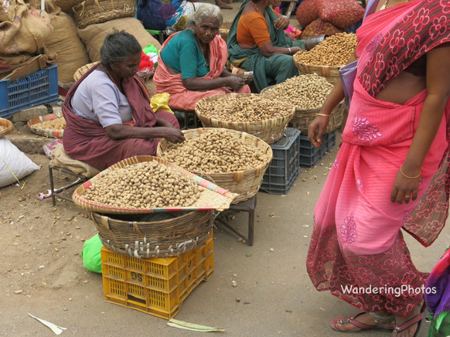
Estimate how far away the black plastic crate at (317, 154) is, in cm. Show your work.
Edge pixels: (306, 135), (306, 168)
True size ≈ 26.2 cm
Apparent size = 168 - 135 = 33 px
Focal length ≈ 620 px
Distance from the camera = focal length * true size / apparent size = 620 * 26.2 / 33 = 492.2 cm
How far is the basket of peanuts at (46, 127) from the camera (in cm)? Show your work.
Edge pixels: (26, 124), (65, 124)
True size ≈ 33.2 cm
Apparent size = 65 - 26 = 39 px
Distance from the camera = focal length * true size / apparent size = 620 * 33.2 / 39 = 527.8 cm
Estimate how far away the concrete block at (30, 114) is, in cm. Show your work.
Edge pixels: (11, 120), (48, 107)
True size ≈ 34.3 cm
Apparent size = sqrt((48 - 11)^2 + (120 - 107)^2) = 39 px
Distance from the camera = focal length * true size / apparent size = 620 * 34.3 / 39 = 545.3 cm
